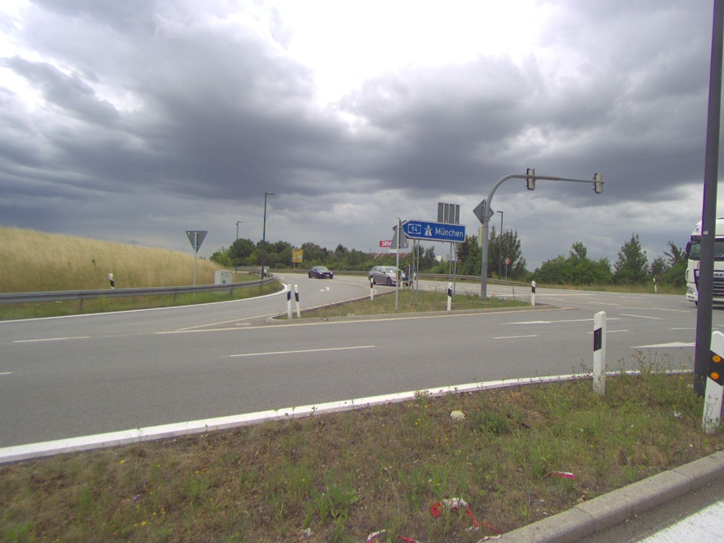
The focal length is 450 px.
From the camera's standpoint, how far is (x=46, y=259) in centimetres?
2290

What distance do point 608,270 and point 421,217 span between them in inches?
1265

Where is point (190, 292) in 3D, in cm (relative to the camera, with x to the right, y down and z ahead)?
(-889, 103, 2340)

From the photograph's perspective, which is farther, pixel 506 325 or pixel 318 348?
pixel 506 325

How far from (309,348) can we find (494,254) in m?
45.9

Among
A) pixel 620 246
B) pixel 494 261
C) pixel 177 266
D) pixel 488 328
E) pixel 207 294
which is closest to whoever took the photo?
pixel 488 328

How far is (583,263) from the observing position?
4445 centimetres

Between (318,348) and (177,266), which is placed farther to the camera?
(177,266)

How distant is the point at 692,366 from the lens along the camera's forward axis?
17.2 feet

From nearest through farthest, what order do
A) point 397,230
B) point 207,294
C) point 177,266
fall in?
point 397,230 < point 207,294 < point 177,266

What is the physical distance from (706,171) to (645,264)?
1796 inches

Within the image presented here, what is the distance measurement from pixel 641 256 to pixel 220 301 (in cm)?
4176

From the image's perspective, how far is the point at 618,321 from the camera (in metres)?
13.1

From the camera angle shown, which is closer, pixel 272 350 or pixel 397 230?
pixel 272 350

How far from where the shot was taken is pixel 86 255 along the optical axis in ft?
78.2

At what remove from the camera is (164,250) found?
3241 cm

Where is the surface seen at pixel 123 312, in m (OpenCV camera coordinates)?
(-7.73, 1.29, 14.58)

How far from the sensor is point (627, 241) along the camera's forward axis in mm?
43490

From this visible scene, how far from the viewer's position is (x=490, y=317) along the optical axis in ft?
45.4

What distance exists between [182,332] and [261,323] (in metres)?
2.09

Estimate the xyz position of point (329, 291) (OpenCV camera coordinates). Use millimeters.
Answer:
(-1798, 1033, 24558)

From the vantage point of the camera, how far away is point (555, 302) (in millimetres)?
18558

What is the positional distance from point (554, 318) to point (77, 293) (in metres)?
16.0
